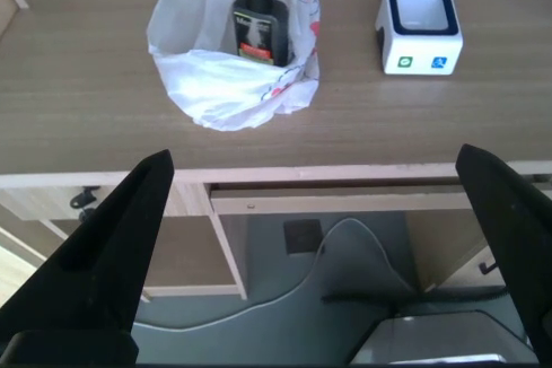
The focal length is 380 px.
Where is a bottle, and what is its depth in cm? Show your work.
Pixel: (260, 11)
Endpoints: (233, 17), (287, 17)
Apparent size = 287 - 233 = 54 px
Physical size: about 6.5 cm
Depth = focal length * physical size / apparent size = 380 * 6.5 / 54 = 45.7 cm
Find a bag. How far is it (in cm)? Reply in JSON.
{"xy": [227, 89], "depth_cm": 42.4}
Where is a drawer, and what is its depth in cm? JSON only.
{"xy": [36, 203], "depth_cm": 51.2}
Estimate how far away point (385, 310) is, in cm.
102.3
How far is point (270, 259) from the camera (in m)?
1.109
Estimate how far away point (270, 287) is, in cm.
106.4
